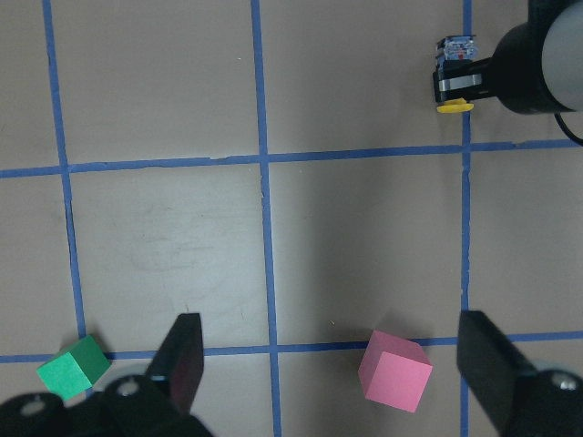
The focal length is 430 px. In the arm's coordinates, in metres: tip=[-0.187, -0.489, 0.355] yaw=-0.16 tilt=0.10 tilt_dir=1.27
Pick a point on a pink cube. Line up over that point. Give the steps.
Pink cube: pixel (395, 369)
Where the gripper would land: (311, 218)
Gap right in the image ≈ 0.089 m
Gap up in the image ≈ -0.163 m
Image right, in the arm's axes = (cos(yaw), sin(yaw)) = (cos(-0.16), sin(-0.16)) = (0.987, -0.159)
Image up, in the arm's axes = (-sin(yaw), cos(yaw)) = (0.159, 0.987)
Move = gap right × image right + gap up × image up = 0.089 × (0.987, -0.159) + (-0.163) × (0.159, 0.987) = (0.062, -0.175) m
New position = tip + move = (-0.187, -0.489) + (0.062, -0.175) = (-0.125, -0.664) m
Length of the move = √(0.062² + (-0.175)²) = 0.186 m
Lined up already (within 0.02 m)? 0.186 ≥ 0.02, so no
